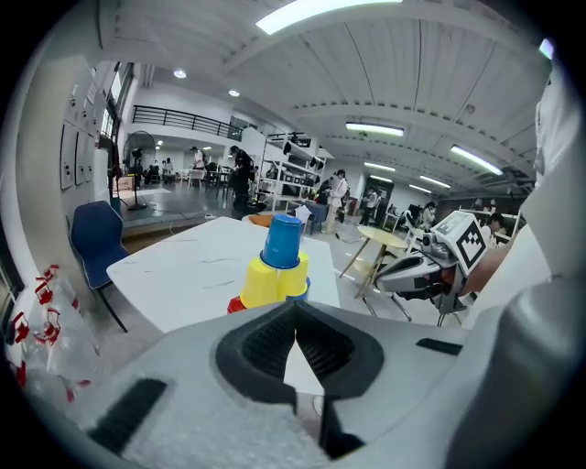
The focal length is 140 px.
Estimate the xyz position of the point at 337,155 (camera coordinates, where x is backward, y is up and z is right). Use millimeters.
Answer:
(-4824, 3047, 1732)

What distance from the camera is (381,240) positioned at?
1237mm

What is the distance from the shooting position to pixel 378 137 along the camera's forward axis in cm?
306.7

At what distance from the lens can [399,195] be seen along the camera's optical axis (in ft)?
15.098

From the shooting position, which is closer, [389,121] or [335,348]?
[335,348]

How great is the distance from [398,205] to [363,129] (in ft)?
12.205

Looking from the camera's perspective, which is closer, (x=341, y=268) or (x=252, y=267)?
(x=252, y=267)

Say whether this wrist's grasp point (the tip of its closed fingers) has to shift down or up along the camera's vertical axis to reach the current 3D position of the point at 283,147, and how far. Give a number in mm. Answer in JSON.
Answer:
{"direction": "up", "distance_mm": 1794}

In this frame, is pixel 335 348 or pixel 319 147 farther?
pixel 319 147

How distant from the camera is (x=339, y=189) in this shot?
2.956m

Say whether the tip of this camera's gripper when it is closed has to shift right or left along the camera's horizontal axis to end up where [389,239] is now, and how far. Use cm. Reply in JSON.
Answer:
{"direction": "right", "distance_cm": 104.6}

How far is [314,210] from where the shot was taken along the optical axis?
2.896 metres

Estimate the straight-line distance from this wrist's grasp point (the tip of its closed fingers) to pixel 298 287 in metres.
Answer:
0.173

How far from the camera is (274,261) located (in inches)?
8.78

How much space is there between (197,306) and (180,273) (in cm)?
14.3

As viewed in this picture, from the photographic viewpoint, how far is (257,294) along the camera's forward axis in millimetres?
214

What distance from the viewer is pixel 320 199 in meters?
3.246

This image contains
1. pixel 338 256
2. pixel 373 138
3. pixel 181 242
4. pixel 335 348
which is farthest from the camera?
pixel 373 138

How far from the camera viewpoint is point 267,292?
0.219m

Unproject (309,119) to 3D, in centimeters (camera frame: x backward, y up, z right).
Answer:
(-313.8, 312.1, 46.8)

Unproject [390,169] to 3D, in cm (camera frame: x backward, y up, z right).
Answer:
(-447.1, 253.2, 382.5)

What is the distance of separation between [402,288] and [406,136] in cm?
422.5

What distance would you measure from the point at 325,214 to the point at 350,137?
2.786 meters

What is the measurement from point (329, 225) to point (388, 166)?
3.979m

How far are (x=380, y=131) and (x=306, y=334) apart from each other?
3450 millimetres

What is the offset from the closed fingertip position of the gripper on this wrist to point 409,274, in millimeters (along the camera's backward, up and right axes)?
(-59, -9, 169)

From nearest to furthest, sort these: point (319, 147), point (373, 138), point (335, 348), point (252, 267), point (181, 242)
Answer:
point (335, 348), point (252, 267), point (181, 242), point (373, 138), point (319, 147)
